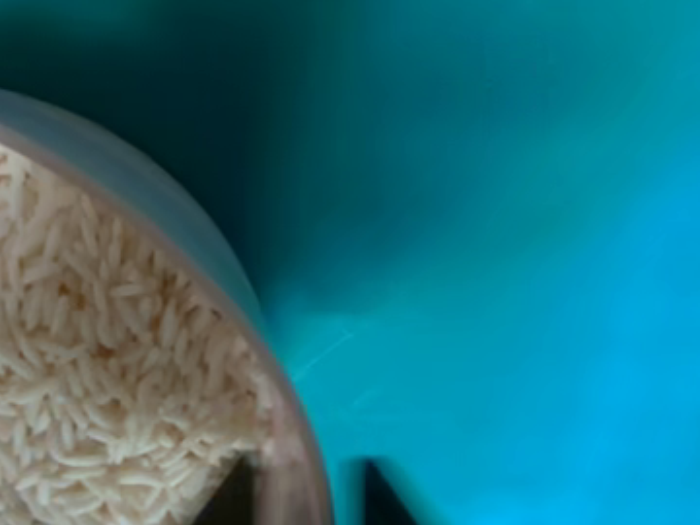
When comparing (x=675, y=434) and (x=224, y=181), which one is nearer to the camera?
(x=224, y=181)

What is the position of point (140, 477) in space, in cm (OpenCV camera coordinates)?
(-3.3, 3.4, 9.8)

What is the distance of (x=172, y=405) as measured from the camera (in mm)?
98

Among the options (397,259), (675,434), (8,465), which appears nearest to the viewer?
(8,465)

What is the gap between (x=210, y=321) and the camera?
3.89 inches

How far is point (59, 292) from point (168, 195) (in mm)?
22

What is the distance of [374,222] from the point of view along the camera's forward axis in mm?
113

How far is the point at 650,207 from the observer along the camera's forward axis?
11.6cm

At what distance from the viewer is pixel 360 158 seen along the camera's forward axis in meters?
0.108

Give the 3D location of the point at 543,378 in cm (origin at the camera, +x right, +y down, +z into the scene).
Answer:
(3.9, 2.3, 13.0)

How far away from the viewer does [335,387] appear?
0.416 ft

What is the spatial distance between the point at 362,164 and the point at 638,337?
65mm

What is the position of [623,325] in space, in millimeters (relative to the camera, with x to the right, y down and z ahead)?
(53, 12, 126)

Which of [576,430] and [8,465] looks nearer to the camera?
[8,465]

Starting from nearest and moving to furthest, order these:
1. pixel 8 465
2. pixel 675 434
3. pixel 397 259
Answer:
pixel 8 465 < pixel 397 259 < pixel 675 434

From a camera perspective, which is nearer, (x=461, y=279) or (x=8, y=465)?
(x=8, y=465)

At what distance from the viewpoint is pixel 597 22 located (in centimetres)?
10.2

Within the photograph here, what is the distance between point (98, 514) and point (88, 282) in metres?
0.037

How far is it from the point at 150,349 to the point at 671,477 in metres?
0.116

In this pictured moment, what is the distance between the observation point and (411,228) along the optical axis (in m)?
0.114

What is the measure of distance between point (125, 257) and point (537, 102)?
72 mm

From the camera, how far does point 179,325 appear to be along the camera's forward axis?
3.84 inches

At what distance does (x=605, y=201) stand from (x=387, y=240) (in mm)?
39
